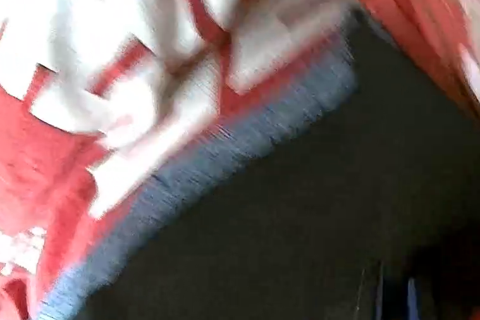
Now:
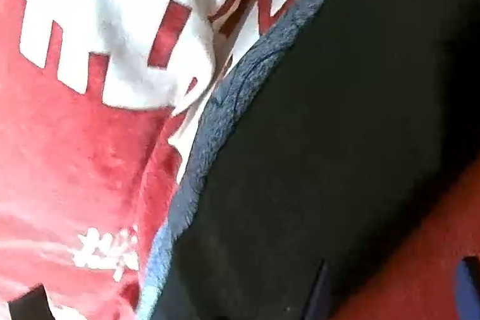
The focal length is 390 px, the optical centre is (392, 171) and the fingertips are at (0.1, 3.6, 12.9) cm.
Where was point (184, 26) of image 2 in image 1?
[135, 63]
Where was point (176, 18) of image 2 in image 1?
[130, 53]
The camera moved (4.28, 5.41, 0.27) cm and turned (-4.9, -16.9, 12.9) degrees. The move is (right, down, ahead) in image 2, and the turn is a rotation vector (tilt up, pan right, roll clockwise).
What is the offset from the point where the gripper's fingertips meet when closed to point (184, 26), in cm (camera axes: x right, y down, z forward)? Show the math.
Same point in image 1: (135, 63)
Lens distortion: too large to triangulate
Depth ≈ 26.4 cm
Right of the camera ≈ -16.6 cm
Down from the camera ≈ -11.6 cm
From the fingertips = (right, down, depth) − fingertips = (-16.6, -11.6, 26.4) − (0.1, 3.6, 12.9) = (-16.7, -15.2, 13.5) cm
Between the fingers? no
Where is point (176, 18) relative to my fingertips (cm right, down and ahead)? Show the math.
Same point in image 1: (130, 53)
Lens distortion: too large to triangulate
Depth ≈ 25.4 cm
Right of the camera ≈ -16.9 cm
Down from the camera ≈ -12.0 cm
From the fingertips = (right, down, depth) − fingertips = (-16.9, -12.0, 25.4) − (0.1, 3.6, 12.9) = (-17.0, -15.6, 12.5) cm
Between the fingers? no
